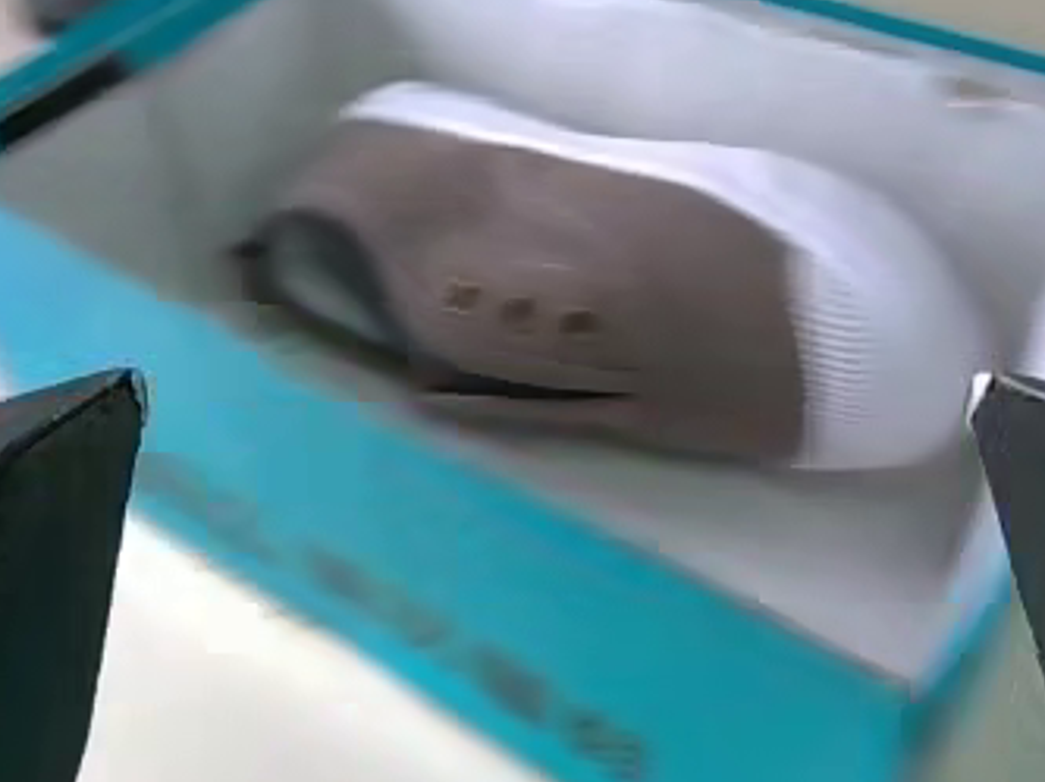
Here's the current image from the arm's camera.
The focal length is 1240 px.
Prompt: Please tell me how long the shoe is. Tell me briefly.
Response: Estimated 6 in.

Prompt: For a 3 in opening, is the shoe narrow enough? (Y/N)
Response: Y

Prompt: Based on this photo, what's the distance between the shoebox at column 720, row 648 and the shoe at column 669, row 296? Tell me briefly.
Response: That's roughly 4 in.

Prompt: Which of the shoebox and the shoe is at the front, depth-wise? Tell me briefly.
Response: The shoebox is nearer.

